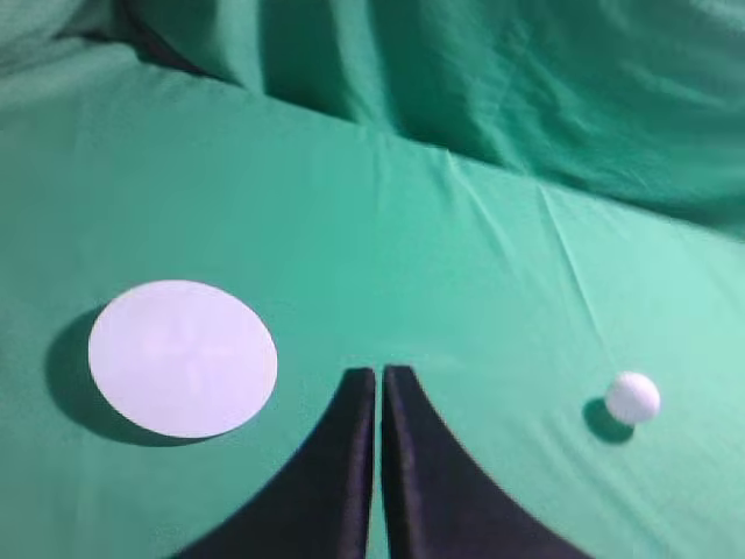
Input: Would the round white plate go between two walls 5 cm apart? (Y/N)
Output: N
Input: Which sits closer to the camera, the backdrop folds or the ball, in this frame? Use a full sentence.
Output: When the backdrop folds and the ball are compared by distance to the camera, the closer is the ball.
